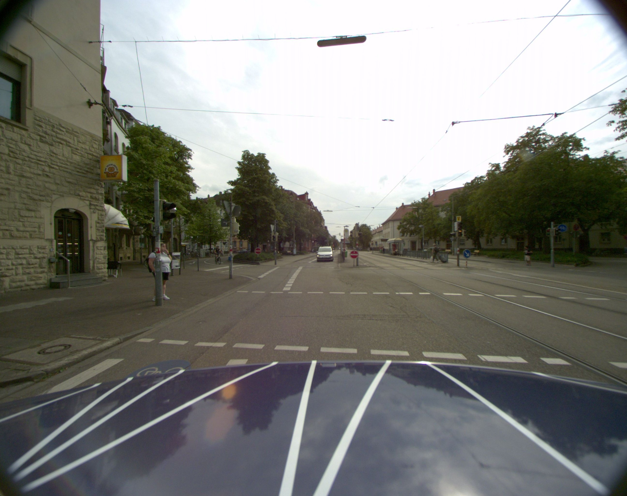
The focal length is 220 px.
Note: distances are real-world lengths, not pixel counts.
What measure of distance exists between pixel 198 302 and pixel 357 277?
7766 millimetres

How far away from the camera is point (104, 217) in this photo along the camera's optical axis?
941 cm

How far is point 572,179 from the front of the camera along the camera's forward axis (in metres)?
18.6

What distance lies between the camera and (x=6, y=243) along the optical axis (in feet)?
21.1

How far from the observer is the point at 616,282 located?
9998 mm

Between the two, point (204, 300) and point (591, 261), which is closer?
point (204, 300)

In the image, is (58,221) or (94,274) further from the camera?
(94,274)

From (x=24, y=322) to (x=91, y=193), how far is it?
19.8 feet

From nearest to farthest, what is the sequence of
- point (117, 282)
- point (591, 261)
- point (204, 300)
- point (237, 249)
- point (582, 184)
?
point (204, 300) → point (117, 282) → point (582, 184) → point (591, 261) → point (237, 249)

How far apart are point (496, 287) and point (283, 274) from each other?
410 inches

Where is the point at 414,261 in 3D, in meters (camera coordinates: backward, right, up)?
(-23.34, 10.63, -1.22)

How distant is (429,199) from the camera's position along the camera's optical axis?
199ft

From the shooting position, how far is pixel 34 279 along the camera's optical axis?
7.04 meters

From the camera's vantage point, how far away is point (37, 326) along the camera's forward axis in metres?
4.53

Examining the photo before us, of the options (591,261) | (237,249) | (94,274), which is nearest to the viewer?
(94,274)

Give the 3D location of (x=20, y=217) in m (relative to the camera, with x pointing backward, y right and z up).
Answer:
(-6.73, -8.98, 1.01)

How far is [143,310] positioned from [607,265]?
3189 centimetres

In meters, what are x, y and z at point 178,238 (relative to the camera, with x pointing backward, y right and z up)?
(-39.67, -24.46, 2.07)

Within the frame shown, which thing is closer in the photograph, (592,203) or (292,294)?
(292,294)

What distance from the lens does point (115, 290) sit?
26.5 ft

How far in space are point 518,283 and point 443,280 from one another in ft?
9.13

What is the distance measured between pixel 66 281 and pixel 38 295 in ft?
2.89

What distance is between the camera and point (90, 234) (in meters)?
8.60
